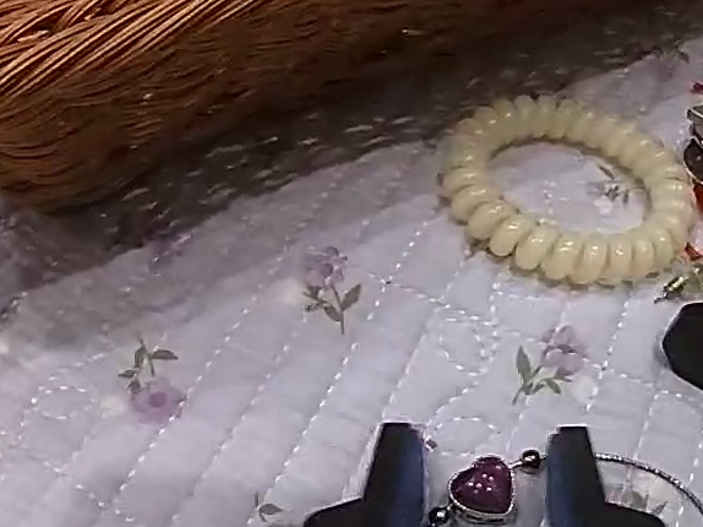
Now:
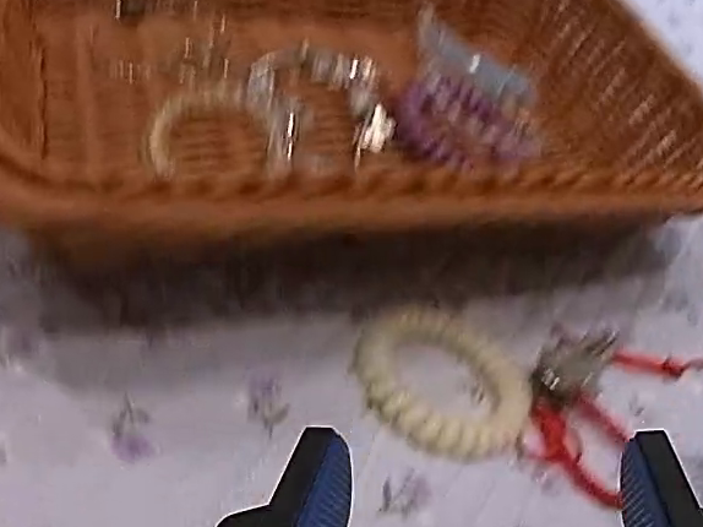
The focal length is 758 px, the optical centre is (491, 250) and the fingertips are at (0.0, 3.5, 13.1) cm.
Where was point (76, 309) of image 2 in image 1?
[63, 248]
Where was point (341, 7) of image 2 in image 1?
out of view
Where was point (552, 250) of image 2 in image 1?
out of view
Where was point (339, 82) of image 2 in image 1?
out of view
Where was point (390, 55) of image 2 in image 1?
out of view
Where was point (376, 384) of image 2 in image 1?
[476, 215]
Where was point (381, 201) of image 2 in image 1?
out of view
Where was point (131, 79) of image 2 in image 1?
out of view
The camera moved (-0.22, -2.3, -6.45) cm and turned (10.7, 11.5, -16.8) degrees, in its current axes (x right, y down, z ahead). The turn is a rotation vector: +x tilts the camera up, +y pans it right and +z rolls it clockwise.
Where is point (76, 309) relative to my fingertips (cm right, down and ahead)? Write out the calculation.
Same point in image 1: (63, 248)
Lens distortion: large, but it mostly cancels out here
With the camera's turn undone = (63, 248) rotated by (-10.7, -11.5, 16.8) degrees = (-165, 231)
Parallax in x = -165 − 76 = -241 px
Pixels from centre = -165 − 491 = -656 px
Depth = (focal length × move right − pixels from centre × move ahead) ÷ parallax = (758 × (-0.22) − (-656) × (-6.45)) ÷ (-241) = (-166.76 − 4231.2) ÷ (-241) = -4397.96 ÷ (-241) = 18.2 cm
Right of the camera ≈ -11.2 cm
Down from the camera ≈ 1.6 cm
From the fingertips = (right, down, depth) − fingertips = (-11.2, 1.6, 18.2) − (0.0, 3.5, 13.1) = (-11.2, -1.9, 5.1) cm
Is that point where the fingertips would close? no
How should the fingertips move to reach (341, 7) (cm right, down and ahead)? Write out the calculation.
Same point in image 1: out of view, so can't triangulate
Depth ≈ 32.5 cm
Right of the camera ≈ -6.8 cm
Down from the camera ≈ -11.0 cm
From the fingertips = (right, down, depth) − fingertips = (-6.8, -11.0, 32.5) − (0.0, 3.5, 13.1) = (-6.8, -14.5, 19.4) cm
Is that point where the fingertips would close? no
